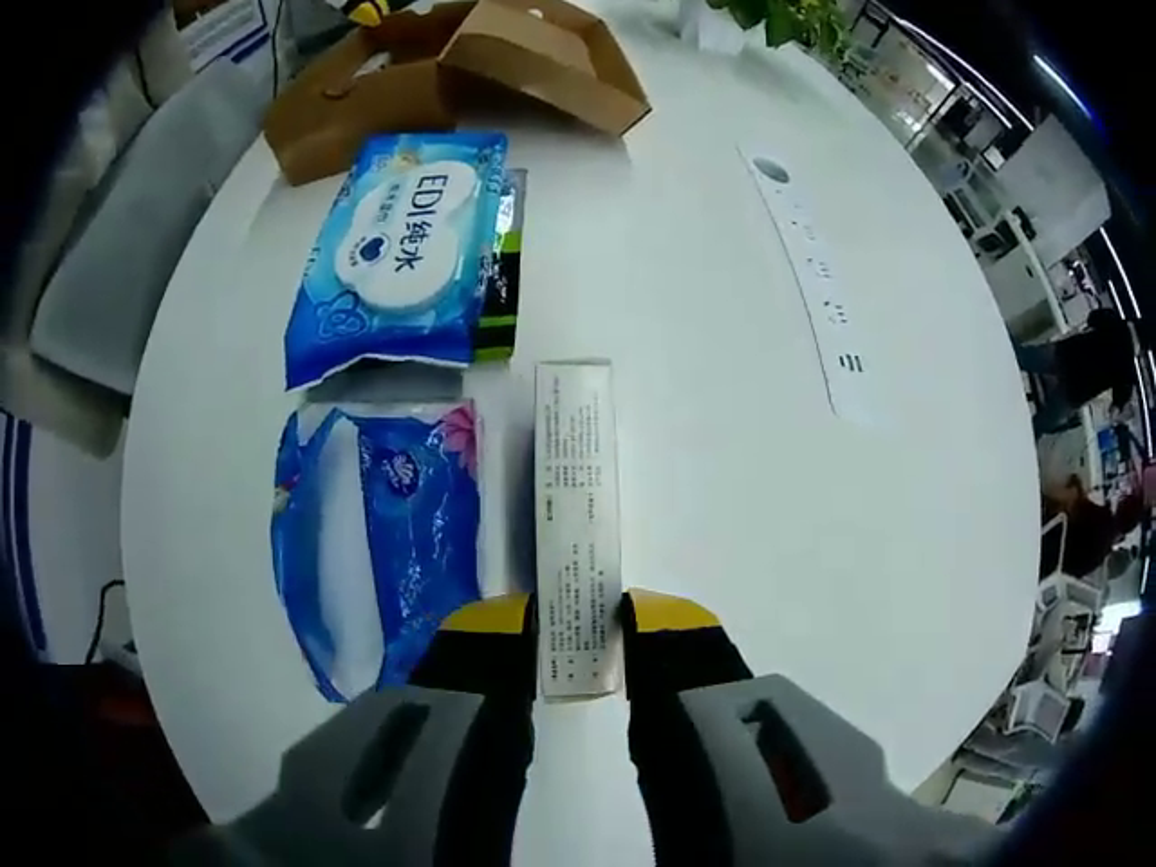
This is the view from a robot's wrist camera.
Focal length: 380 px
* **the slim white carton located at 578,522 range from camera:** 119 millimetres
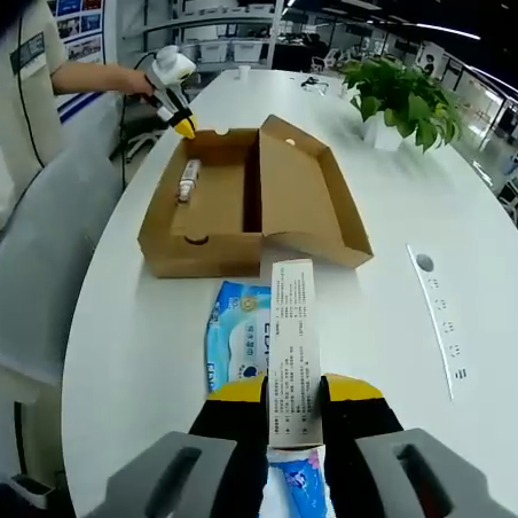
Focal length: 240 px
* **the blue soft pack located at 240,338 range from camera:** 247 millimetres
